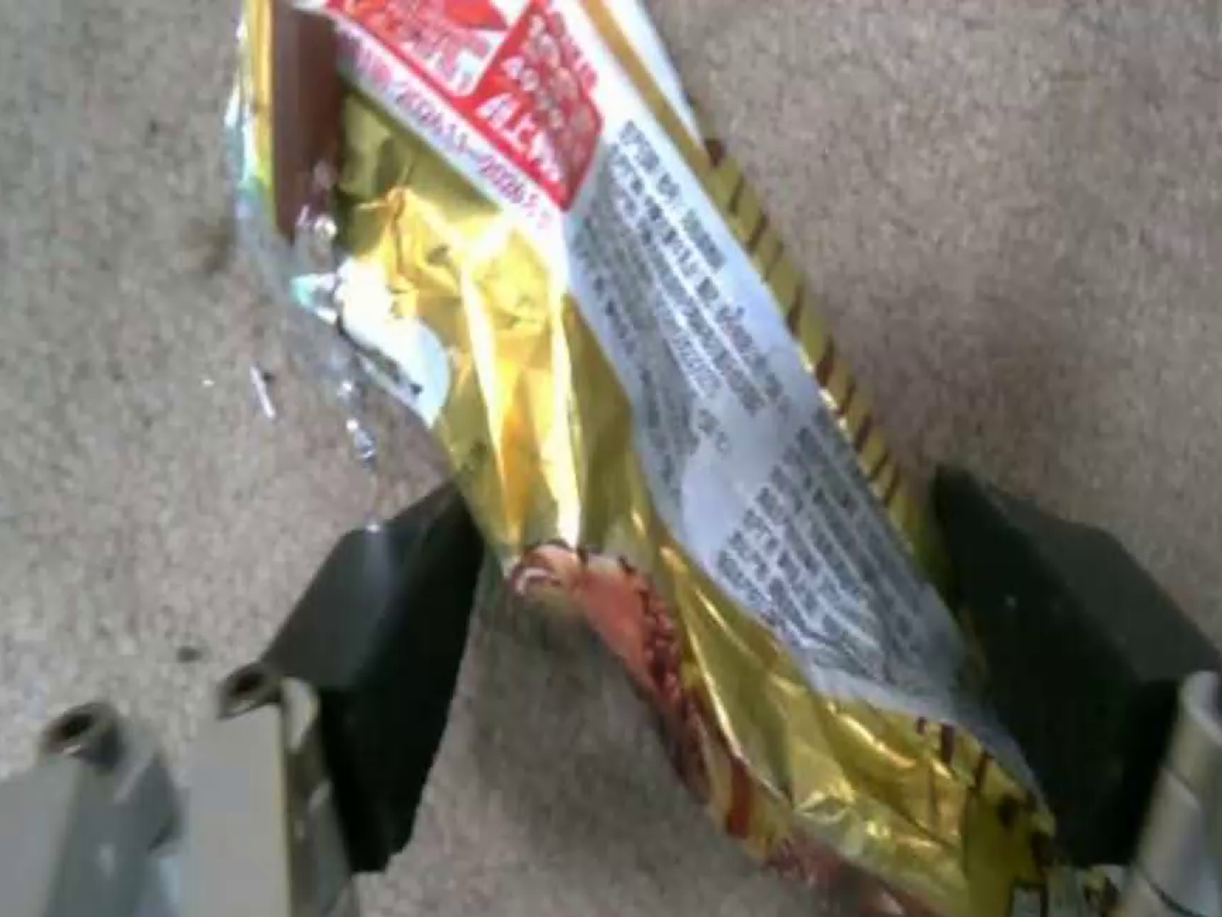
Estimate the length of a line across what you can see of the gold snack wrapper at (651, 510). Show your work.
True size ≈ 5.5 cm
Edge pixels: (519, 590), (855, 388)
Apparent size = √((855 - 519)² + (590 - 388)²) = 392 px
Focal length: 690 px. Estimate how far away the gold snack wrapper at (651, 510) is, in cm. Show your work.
Distance from the camera = focal length · true size / apparent size = 690 · 5.5 / 392 = 9.7 cm
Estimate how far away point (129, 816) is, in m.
0.071
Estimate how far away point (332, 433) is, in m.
0.120
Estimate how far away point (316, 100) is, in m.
0.085
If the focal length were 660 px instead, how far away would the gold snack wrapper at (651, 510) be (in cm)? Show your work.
Distance from the camera = focal length · true size / apparent size = 660 · 5.5 / 392 = 9.3 cm
